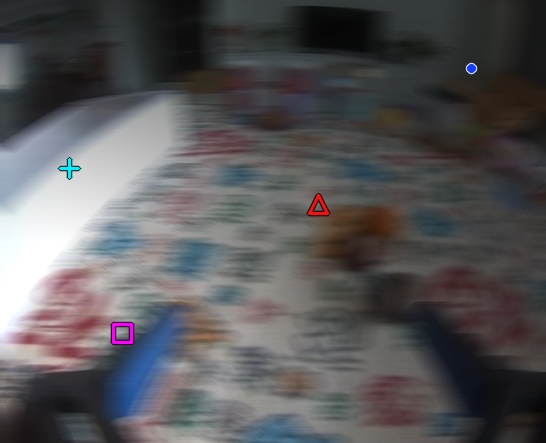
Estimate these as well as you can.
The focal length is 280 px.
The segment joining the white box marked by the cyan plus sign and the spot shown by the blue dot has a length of 312.3 cm.
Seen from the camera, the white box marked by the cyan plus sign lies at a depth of 23.8 cm.
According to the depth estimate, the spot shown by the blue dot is 190.2 cm from the camera.
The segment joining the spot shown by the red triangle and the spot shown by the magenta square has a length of 22.2 cm.
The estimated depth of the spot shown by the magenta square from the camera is 17.5 cm.
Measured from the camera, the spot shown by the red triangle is 28.6 cm away.
